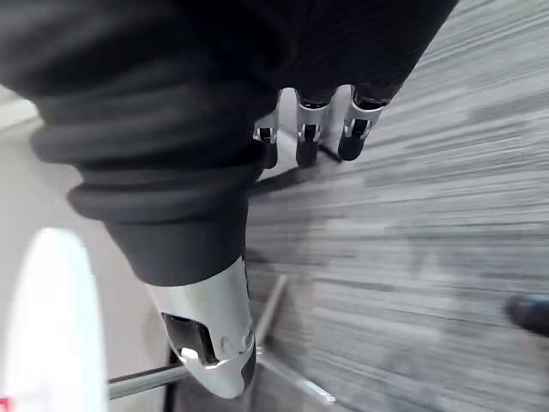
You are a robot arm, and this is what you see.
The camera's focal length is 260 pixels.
depth at point (242, 137):
5.5 cm.
viewer distance to point (384, 51):
6.0 cm.
camera-to-point (310, 45) distance:
5.4 cm.
Distance (point (172, 330), point (354, 279)):
68.3 cm.
point (369, 383) vs point (172, 330) farther:
Point (369, 383).
point (354, 279) depth:
69.9 cm.
point (491, 39) camera distance:
56.8 cm.
